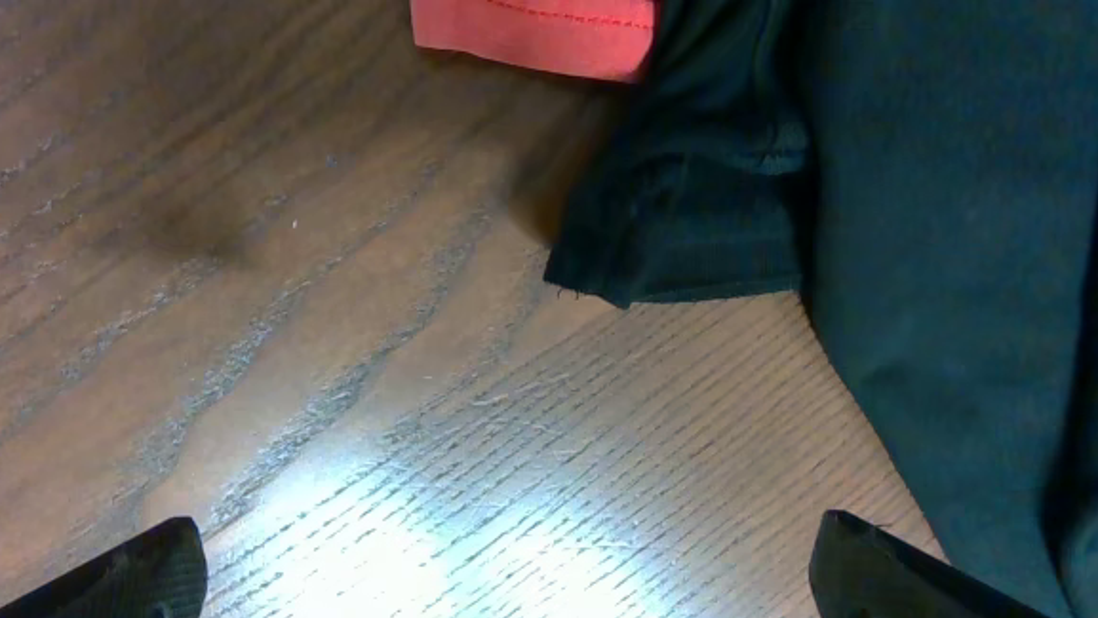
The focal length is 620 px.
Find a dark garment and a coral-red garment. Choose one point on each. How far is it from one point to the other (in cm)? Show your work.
Dark garment: pixel (954, 111), depth: about 14.5 cm
Coral-red garment: pixel (566, 37), depth: about 14.0 cm
Gap in the image plane: about 9.4 cm
Depth gap = 14.5 - 14.0 = 0.5 cm
Distance = sqrt(gap in the image plane^2 + depth gap^2) = sqrt(9.4^2 + 0.5^2) = 9.4 cm
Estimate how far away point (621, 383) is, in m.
0.17
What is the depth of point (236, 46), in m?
0.14
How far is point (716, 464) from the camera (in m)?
0.19
